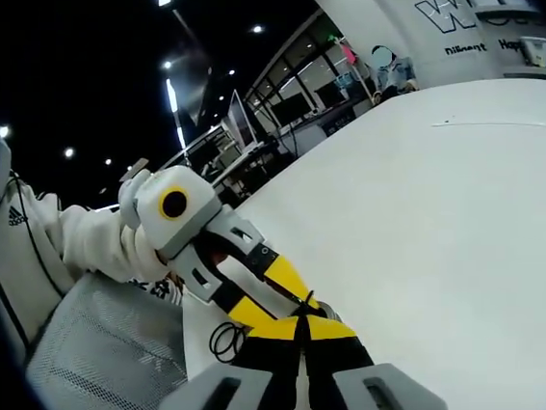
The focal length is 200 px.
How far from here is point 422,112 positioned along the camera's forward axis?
39.8 centimetres

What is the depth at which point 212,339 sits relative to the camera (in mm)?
193

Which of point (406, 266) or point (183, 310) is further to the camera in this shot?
point (183, 310)

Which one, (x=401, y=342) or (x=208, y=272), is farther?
(x=208, y=272)

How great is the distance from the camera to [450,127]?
0.247 metres

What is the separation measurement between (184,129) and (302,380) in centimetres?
543.4

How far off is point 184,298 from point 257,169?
347.0cm

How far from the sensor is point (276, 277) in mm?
140

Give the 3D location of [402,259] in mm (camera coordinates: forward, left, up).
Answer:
(137, -104, -43)

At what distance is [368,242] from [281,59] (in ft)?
15.650

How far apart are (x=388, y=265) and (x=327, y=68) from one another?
403.7 centimetres

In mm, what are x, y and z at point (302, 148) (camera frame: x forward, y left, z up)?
(2305, -338, 669)

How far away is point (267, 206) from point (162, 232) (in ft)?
1.017

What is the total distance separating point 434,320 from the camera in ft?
0.260

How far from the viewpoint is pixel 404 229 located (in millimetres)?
160

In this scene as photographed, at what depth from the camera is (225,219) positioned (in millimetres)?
192

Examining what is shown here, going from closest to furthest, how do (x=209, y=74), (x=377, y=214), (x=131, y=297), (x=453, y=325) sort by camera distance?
(x=453, y=325)
(x=377, y=214)
(x=131, y=297)
(x=209, y=74)

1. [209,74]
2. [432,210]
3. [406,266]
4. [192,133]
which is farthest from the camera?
[192,133]

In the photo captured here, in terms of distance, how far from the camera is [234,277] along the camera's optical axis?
0.924ft

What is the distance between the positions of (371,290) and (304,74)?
14.646 ft

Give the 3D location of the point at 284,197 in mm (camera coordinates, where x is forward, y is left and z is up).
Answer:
(442, -25, 17)

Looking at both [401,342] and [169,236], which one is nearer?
[401,342]

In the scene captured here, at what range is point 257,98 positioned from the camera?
16.253 feet
